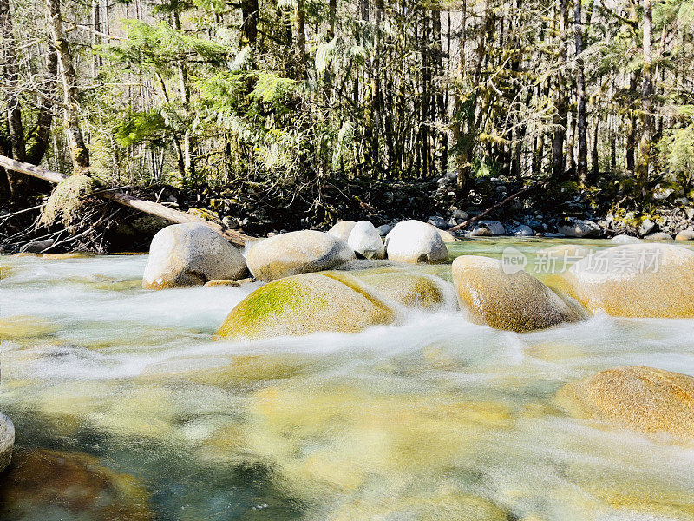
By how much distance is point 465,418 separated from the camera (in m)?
2.59

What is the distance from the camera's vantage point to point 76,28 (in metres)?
9.81

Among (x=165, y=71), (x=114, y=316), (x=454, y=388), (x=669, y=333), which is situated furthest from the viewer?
(x=165, y=71)

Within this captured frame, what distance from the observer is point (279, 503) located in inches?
74.0

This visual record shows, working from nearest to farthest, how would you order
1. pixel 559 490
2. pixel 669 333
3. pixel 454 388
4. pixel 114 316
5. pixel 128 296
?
pixel 559 490
pixel 454 388
pixel 669 333
pixel 114 316
pixel 128 296

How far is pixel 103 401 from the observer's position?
2.76m

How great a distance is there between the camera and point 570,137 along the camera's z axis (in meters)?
18.3

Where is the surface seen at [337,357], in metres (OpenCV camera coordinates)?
(-0.07, 0.71, 3.64)

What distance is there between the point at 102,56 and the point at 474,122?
400 inches

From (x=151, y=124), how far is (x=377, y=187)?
20.5ft

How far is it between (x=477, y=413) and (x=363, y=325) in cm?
166

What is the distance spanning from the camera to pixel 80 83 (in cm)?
1006

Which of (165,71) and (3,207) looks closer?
(3,207)

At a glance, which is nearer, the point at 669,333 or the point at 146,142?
the point at 669,333

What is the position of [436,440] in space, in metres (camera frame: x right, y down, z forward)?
(0.43, 0.85, 2.34)

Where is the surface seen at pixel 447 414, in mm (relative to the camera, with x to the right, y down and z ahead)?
(535, 822, 2639)

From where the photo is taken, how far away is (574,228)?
13156 mm

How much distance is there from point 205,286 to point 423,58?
13.1 meters

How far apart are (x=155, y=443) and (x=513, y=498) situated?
5.22 feet

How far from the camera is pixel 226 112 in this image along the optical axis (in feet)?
38.4

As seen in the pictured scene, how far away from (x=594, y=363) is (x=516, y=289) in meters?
1.05

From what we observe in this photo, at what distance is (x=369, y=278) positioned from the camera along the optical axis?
4992mm

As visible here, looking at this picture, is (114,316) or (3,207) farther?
(3,207)
